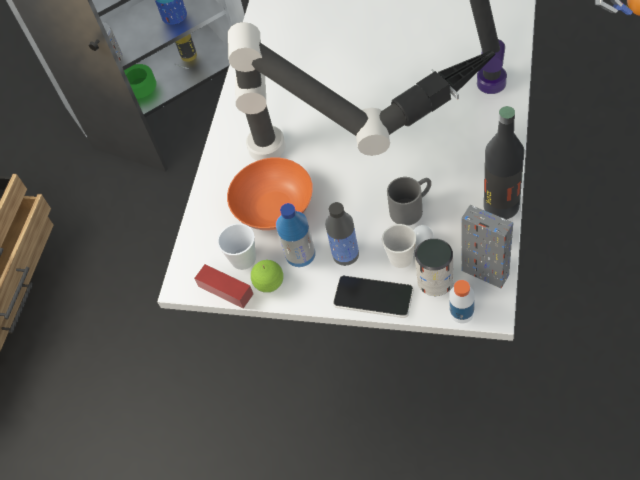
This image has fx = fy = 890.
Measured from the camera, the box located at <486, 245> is 1.7 m away.
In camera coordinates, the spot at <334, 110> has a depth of 1.8 m.
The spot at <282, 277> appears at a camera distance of 1.8 m.
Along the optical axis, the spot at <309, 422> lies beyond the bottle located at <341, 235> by 0.6 m.
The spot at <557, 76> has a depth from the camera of 2.9 m.
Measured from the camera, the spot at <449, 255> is 1.7 m away.
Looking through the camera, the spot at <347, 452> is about 2.3 m away.
